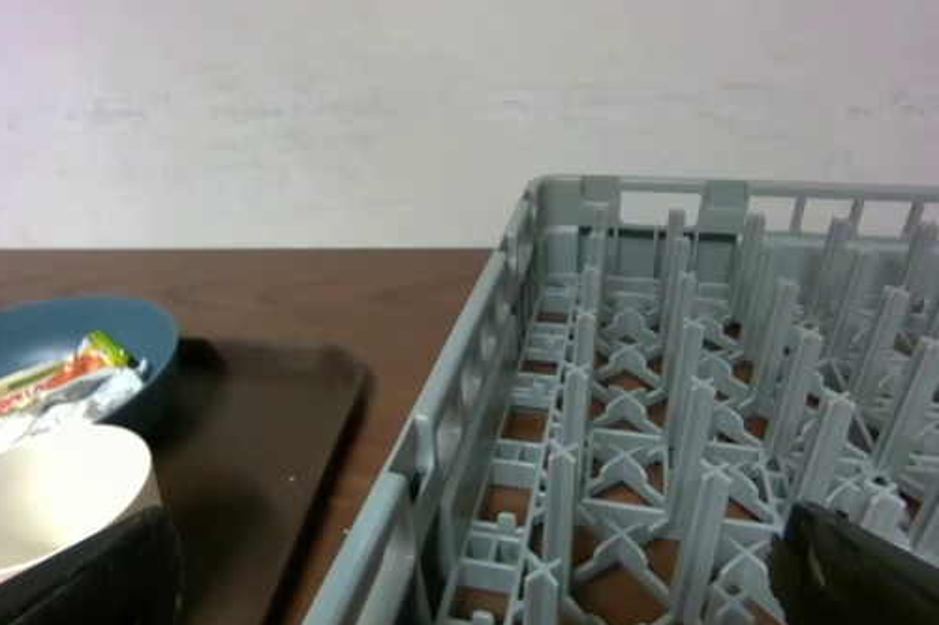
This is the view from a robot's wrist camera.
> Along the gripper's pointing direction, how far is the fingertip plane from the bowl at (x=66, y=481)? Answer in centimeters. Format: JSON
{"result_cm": 13.0}
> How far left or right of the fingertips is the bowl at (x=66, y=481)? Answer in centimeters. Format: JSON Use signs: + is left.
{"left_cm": 16.7}
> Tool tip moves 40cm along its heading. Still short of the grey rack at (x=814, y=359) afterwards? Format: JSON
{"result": false}
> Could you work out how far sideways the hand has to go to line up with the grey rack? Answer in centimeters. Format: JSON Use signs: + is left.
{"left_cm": -16.4}
